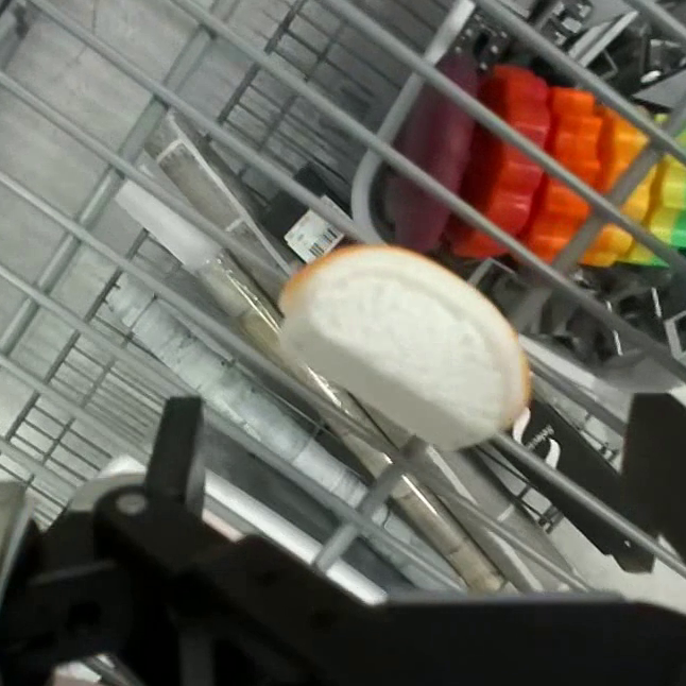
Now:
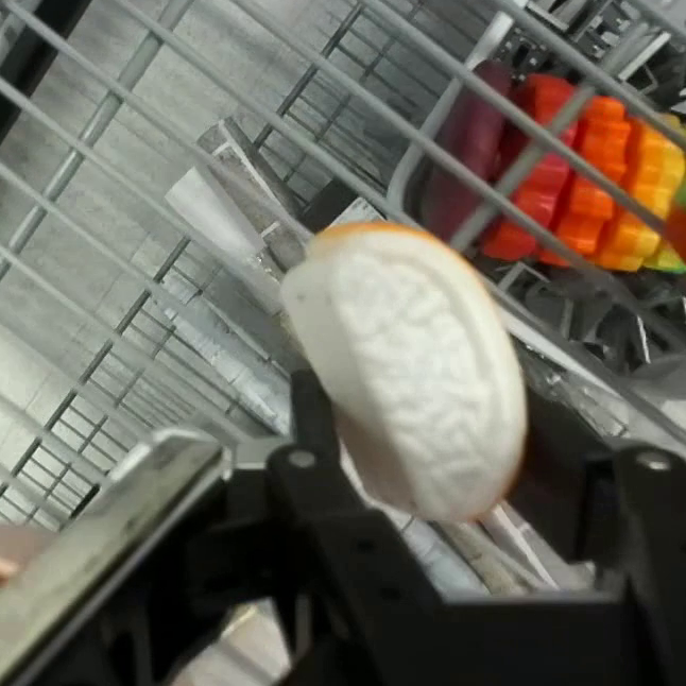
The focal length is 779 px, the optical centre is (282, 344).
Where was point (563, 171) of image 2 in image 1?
[537, 172]
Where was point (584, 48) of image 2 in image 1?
[548, 35]
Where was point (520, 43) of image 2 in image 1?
[480, 30]
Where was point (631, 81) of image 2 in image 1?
[591, 67]
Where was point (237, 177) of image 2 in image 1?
[191, 174]
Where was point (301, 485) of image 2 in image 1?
on the gripper
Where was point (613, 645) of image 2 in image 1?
on the gripper
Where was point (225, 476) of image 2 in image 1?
on the gripper
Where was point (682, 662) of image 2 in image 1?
on the gripper
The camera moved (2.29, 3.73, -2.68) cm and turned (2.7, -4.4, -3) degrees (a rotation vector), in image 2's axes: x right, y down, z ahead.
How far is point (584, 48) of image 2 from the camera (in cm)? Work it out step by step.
Match in image 1: (548, 35)
Lens distortion: small
With the camera's turn undone = (548, 35) rotated by (-2.7, 4.4, 3) degrees = (627, 84)
Disparity in x = 627 - 584 = 43 px
Pixels from centre = 627 - 282 = 345 px
Depth = (focal length * move right - pixels from centre * move ahead) / disparity = (779 * 2.29 - 345 * (-2.68)) / 43 = (1783.91 - (-924.6)) / 43 = 2708.51 / 43 = 63.0 cm
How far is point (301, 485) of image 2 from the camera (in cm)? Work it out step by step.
Match in image 1: it moves with the camera, so can't triangulate
Depth by eye ~ 11.9 cm
